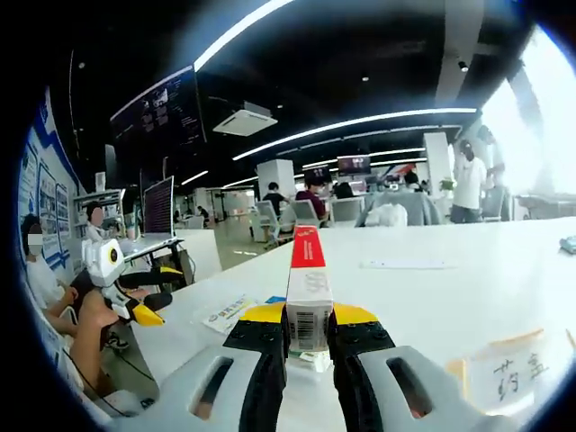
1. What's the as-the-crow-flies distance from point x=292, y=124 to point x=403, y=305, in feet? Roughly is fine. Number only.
15
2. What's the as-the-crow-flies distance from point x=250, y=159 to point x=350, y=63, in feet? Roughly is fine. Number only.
13
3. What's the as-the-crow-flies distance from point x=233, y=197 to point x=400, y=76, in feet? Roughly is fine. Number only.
17
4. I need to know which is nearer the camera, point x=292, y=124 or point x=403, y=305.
point x=403, y=305
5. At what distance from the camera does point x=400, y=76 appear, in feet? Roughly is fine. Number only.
8
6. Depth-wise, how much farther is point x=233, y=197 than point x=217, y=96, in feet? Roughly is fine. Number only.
10
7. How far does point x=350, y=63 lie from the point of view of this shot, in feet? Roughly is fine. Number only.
7
